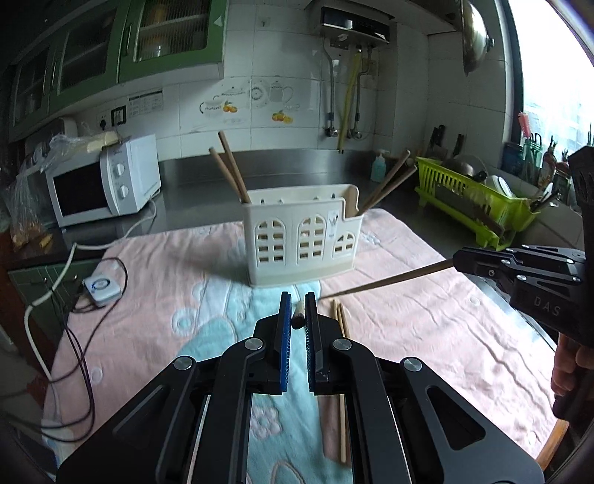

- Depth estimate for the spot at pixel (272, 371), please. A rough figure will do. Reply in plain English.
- The spot at pixel (272, 371) is at a depth of 7 cm.
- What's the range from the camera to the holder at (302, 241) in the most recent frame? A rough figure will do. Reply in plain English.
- From the lens, the holder at (302, 241) in the most recent frame is about 34 cm away.
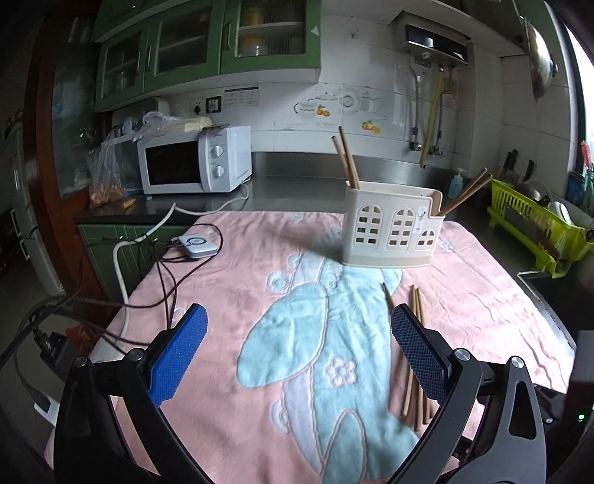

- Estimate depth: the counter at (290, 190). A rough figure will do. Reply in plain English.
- Seen from the camera, the counter at (290, 190) lies at a depth of 88 cm.
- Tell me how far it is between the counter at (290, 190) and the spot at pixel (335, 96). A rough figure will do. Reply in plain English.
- distance from the counter at (290, 190) to the spot at pixel (335, 96) is roughly 54 cm
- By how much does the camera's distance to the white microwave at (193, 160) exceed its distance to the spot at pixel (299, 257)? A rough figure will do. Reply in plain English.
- Relative to the camera, the white microwave at (193, 160) is deeper than the spot at pixel (299, 257) by 32 cm.
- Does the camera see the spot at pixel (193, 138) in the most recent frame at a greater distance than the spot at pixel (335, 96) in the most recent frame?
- no
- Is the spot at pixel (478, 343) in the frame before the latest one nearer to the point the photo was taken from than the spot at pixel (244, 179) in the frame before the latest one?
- yes
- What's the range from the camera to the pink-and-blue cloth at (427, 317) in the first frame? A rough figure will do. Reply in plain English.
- Measured from the camera, the pink-and-blue cloth at (427, 317) in the first frame is 31 cm away.
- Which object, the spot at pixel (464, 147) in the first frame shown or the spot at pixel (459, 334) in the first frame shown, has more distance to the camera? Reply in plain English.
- Ranking the spot at pixel (464, 147) in the first frame shown and the spot at pixel (459, 334) in the first frame shown by depth, the farther comes out as the spot at pixel (464, 147) in the first frame shown.
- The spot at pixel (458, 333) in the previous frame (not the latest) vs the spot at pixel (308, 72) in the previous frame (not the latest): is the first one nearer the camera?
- yes
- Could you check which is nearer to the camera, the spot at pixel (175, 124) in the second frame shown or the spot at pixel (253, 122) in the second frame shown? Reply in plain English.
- Comparing how far the spot at pixel (175, 124) in the second frame shown and the spot at pixel (253, 122) in the second frame shown are from the camera, the nearer is the spot at pixel (175, 124) in the second frame shown.
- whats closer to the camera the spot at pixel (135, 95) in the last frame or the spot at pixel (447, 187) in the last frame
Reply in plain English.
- Between the spot at pixel (135, 95) in the last frame and the spot at pixel (447, 187) in the last frame, the one more in the foreground is the spot at pixel (135, 95) in the last frame.
